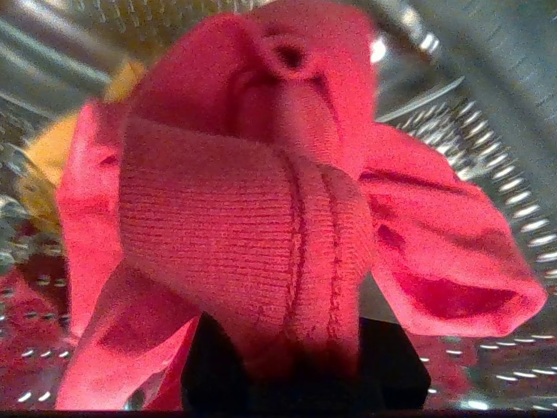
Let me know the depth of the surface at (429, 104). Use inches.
Looks like 14.6 inches.
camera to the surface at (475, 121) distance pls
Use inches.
13.4 inches, roughly.
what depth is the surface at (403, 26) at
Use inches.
I'd say 14.7 inches.
